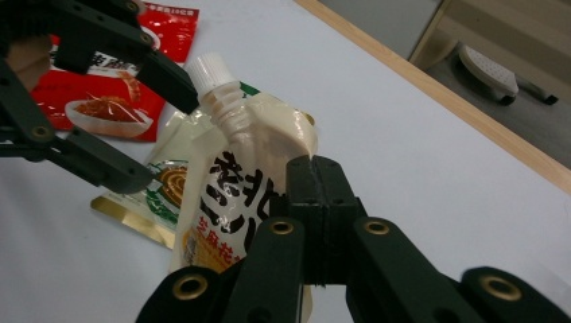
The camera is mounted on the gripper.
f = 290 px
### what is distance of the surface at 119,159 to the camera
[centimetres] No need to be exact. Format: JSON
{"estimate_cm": 13}

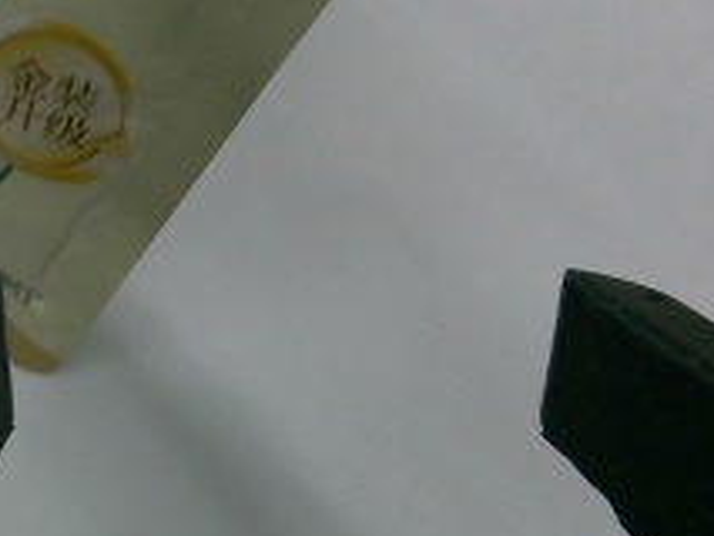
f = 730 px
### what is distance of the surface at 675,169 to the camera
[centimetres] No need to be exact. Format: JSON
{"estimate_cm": 28}

